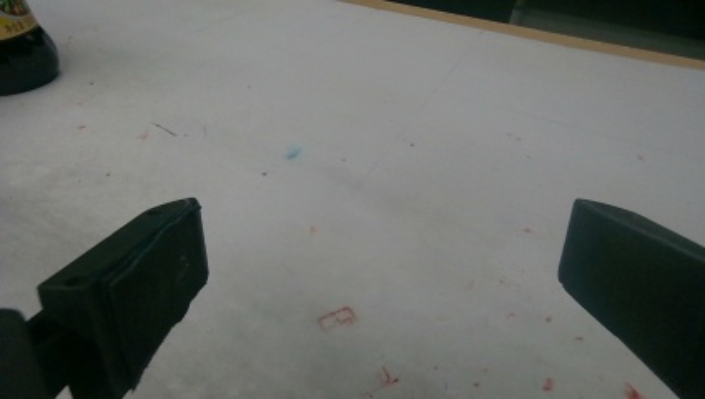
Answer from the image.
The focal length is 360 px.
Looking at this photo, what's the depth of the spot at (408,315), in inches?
5.6

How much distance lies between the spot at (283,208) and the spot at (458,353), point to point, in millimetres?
102

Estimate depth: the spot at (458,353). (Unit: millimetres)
131

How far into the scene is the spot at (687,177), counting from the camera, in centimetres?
21.2

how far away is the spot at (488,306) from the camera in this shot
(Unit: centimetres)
14.5

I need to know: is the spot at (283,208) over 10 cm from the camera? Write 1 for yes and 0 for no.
1

